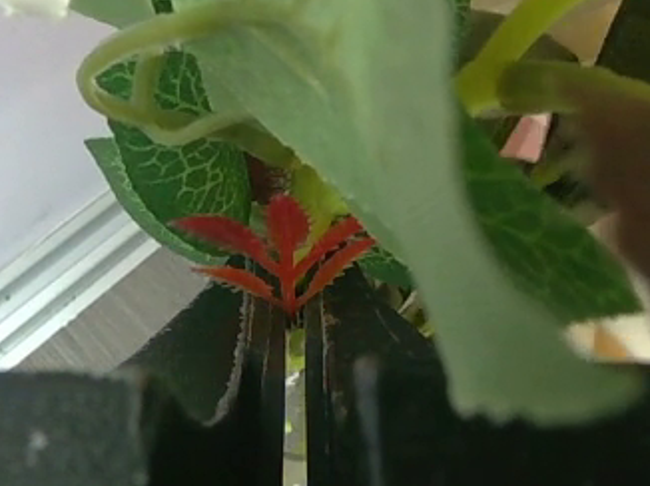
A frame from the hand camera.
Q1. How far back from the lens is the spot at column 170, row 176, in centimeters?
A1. Around 12.2 cm.

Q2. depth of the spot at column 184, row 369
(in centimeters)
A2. The spot at column 184, row 369 sits about 8.4 cm away.

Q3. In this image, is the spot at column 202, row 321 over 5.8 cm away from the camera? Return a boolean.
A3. True

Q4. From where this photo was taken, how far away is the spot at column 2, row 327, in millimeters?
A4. 459 mm or so.

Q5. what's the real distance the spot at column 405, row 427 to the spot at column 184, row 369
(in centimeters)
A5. It comes to 5.3 cm.

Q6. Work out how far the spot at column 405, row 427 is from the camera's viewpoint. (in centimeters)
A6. 3.5 cm, roughly.

